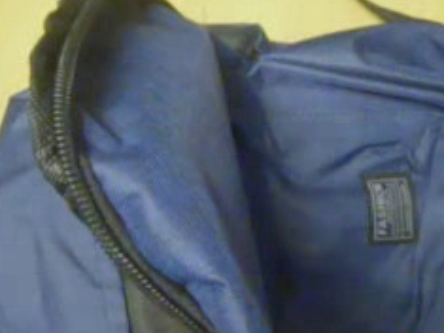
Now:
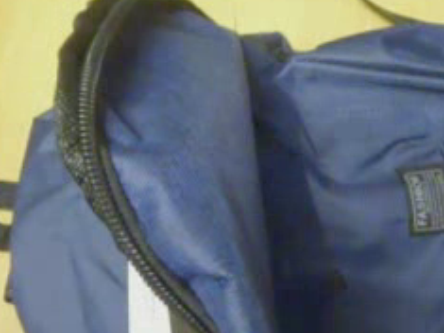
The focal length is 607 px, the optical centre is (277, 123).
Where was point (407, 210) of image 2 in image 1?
[368, 218]
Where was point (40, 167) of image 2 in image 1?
[12, 146]
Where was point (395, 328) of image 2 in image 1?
out of view
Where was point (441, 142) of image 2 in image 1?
[408, 151]
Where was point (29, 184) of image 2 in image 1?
out of view
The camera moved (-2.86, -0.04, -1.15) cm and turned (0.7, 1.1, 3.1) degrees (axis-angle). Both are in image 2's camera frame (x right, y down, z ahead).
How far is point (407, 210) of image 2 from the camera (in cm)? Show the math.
Match in image 1: (368, 218)
Lens distortion: too large to triangulate
Depth ≈ 38.3 cm
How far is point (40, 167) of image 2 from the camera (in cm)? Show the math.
Match in image 1: (12, 146)
Lens distortion: too large to triangulate
Depth ≈ 43.6 cm
